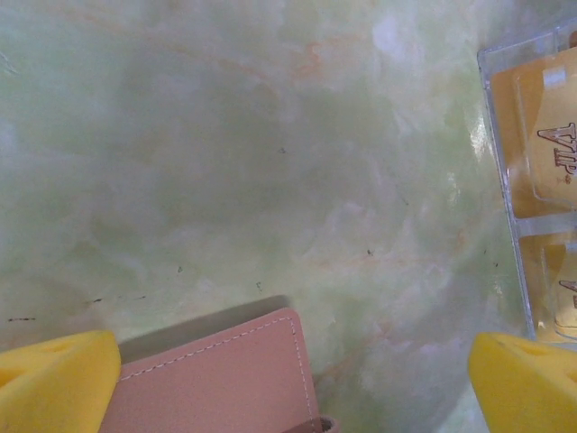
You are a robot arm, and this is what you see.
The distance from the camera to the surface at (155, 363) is 101 millimetres.
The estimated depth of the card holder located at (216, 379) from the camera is 109 millimetres.
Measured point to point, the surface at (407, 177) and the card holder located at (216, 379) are 114 millimetres apart.
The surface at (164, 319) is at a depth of 108 millimetres.
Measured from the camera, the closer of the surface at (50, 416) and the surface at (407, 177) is the surface at (50, 416).
